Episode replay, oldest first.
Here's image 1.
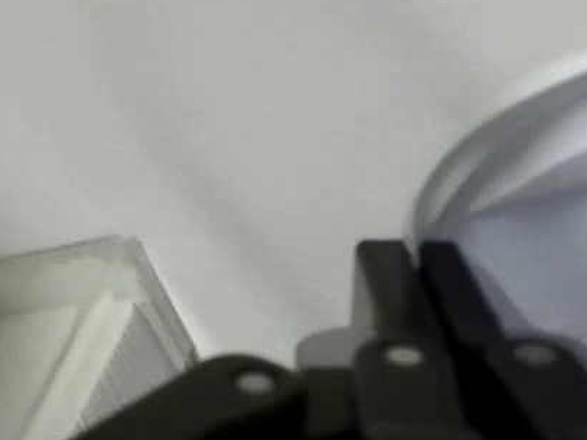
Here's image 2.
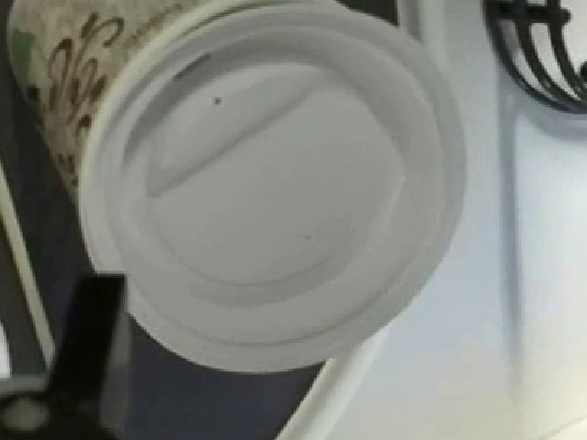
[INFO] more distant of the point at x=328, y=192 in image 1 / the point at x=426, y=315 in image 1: The point at x=328, y=192 in image 1.
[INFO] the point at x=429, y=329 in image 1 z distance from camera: 14.0cm.
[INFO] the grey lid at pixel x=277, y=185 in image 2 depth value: 26.8cm.
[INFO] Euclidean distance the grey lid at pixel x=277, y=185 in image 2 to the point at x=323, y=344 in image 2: 5.1cm.
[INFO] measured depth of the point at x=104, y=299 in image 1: 33.2cm.
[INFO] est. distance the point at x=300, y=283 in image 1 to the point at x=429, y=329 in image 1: 19.1cm.
